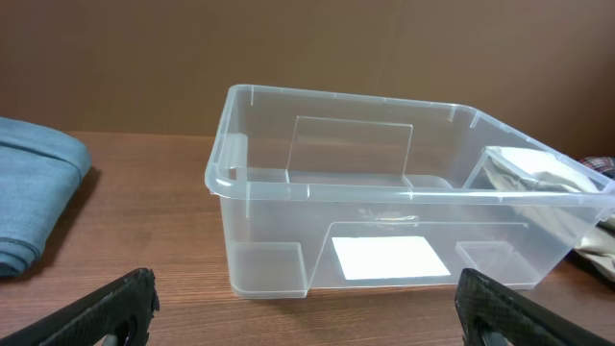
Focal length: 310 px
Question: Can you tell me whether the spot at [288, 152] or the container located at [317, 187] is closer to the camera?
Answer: the container located at [317, 187]

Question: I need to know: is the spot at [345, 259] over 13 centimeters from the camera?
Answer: yep

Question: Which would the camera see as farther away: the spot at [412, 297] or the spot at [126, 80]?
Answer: the spot at [126, 80]

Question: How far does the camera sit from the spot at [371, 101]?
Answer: 46.8 centimeters

